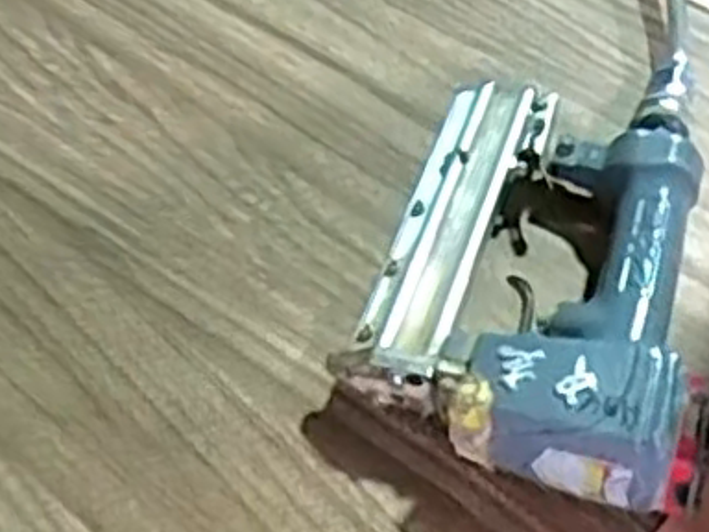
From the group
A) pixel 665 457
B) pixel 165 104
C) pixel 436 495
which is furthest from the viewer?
pixel 165 104

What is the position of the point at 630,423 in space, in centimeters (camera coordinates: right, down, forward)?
(9.8, 5.6, 40.2)

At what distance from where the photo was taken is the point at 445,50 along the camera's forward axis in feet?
1.943

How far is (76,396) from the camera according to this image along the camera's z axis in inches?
19.20

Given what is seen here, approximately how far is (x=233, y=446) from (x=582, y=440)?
0.144 meters

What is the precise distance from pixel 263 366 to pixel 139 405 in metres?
0.053

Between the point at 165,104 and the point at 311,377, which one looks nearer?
the point at 311,377

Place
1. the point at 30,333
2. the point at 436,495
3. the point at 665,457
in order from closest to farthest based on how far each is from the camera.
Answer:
the point at 665,457 < the point at 436,495 < the point at 30,333

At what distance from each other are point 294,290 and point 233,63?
0.151 metres

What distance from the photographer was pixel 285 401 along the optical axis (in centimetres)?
47.7

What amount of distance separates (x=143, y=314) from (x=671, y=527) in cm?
24.1

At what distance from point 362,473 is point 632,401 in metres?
0.113

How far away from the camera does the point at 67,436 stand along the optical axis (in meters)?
0.477

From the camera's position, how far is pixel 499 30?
1.970 ft

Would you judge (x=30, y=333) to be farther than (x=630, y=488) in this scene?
Yes

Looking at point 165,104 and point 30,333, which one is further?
point 165,104

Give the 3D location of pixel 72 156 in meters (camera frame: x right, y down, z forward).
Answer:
(-0.139, -0.054, 0.573)

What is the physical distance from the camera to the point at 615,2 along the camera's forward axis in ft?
1.978

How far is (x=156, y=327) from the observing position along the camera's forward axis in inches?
19.93

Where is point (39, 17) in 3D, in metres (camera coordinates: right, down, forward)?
(-0.172, -0.136, 0.634)

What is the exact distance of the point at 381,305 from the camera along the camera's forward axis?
18.63 inches

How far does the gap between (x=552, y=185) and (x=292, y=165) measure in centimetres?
12.7

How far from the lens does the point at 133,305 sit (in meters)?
0.515
